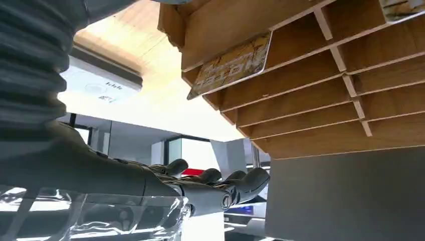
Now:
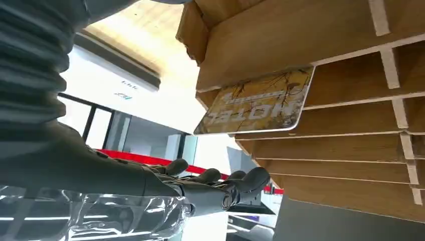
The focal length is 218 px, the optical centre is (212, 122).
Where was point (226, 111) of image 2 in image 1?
[210, 77]
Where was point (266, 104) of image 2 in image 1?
[240, 63]
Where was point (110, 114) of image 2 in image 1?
[87, 132]
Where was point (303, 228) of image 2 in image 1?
[291, 190]
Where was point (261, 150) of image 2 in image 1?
[243, 119]
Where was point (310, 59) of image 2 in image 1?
[268, 26]
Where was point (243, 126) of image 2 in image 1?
[226, 81]
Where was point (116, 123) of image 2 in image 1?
[95, 139]
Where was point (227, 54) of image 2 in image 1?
[203, 36]
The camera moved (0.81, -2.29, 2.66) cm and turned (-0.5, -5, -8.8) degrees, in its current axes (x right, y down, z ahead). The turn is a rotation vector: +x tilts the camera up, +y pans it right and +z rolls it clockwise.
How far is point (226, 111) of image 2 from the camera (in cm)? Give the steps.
In image 1: (210, 77)
Lens distortion: small
With the camera's turn undone = (210, 77) rotated by (0.5, 5, 8.8) degrees = (236, 77)
Disparity in y = 77 - 111 = -34 px
Pixels from centre = 77 - 122 = -45 px
Depth = (focal length · move down - pixels from centre · move ahead) / disparity = (218 · (-2.29) - (-45) · 2.66) / (-34) = (-499.22 - (-119.7)) / (-34) = -379.52 / (-34) = 11.2 cm
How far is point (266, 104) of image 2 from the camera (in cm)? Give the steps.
In image 1: (240, 63)
Lens distortion: small
With the camera's turn undone = (240, 63) rotated by (0.5, 5, 8.8) degrees = (269, 66)
Disparity in y = 66 - 104 = -38 px
Pixels from centre = 66 - 122 = -56 px
Depth = (focal length · move down - pixels from centre · move ahead) / disparity = (218 · (-2.29) - (-56) · 2.66) / (-38) = (-499.22 - (-148.96)) / (-38) = -350.26 / (-38) = 9.2 cm
